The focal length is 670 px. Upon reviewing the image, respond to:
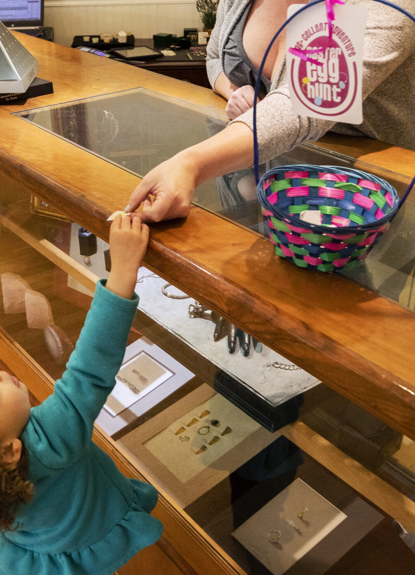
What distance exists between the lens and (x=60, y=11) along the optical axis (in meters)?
3.79

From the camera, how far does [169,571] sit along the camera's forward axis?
4.55ft

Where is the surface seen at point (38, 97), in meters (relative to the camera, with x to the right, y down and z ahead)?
(-0.42, -0.47, 1.65)

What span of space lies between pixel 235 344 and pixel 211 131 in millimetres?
456

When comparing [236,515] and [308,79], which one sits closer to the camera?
[308,79]

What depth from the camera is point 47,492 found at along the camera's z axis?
1065mm

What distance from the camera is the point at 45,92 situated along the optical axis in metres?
1.67

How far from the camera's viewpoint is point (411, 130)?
54.9 inches

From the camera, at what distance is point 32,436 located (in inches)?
39.3

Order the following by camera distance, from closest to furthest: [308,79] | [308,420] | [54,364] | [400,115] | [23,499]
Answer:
[308,79], [23,499], [308,420], [400,115], [54,364]

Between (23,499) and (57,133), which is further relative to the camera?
(57,133)

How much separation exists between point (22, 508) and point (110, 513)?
17cm

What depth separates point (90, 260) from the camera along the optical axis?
1.54 meters

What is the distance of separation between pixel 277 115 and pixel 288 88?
6 cm

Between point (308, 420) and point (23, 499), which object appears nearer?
point (23, 499)

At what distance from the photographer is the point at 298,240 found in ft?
2.75

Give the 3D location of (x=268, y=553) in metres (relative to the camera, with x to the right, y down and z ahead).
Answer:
(0.11, 0.50, 1.25)

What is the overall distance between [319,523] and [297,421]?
221 mm

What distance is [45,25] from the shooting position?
12.5 feet

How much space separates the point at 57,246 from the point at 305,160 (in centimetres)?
65

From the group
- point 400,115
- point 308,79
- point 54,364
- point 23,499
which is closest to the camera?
point 308,79

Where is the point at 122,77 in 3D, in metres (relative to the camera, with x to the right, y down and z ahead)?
(-0.24, -0.58, 1.86)

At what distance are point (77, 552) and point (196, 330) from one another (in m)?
0.51
